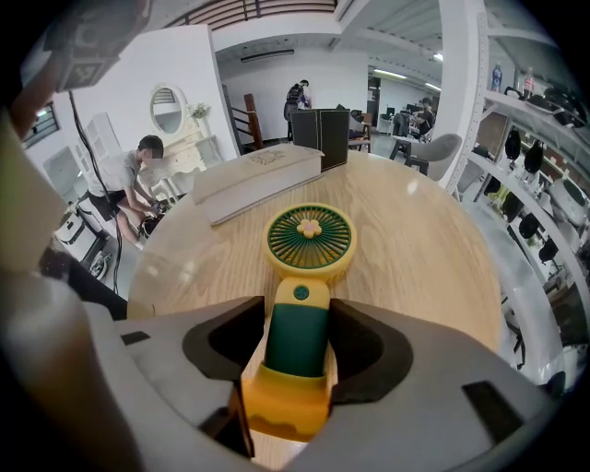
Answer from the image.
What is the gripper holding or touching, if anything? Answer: It is gripping a yellow and green handheld fan by its handle.
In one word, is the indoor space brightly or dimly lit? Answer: Brightly
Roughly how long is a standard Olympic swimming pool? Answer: 50 metres
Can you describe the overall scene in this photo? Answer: A wide-angle view looks over a round wooden table in a bright indoor space with white walls. A white box or thick book and a dark upright object stand on the table beyond the gripper. People are in the background, and shelves full of items line the right side.
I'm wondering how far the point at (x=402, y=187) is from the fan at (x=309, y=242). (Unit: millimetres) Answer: about 235 mm
